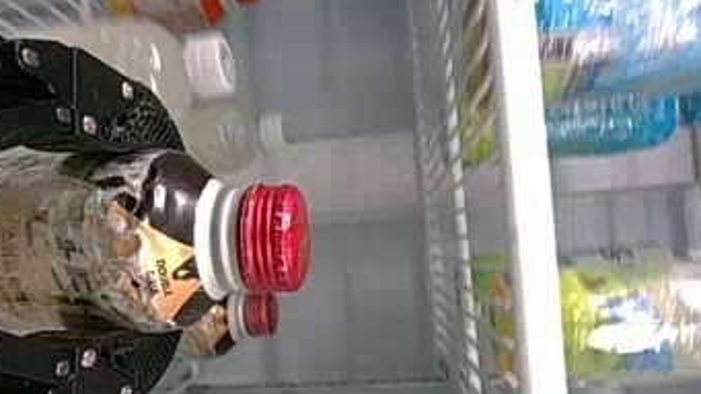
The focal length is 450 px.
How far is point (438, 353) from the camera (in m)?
0.480
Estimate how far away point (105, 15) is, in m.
0.390
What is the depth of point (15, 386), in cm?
11.0
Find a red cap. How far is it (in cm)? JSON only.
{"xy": [276, 222], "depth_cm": 15.5}
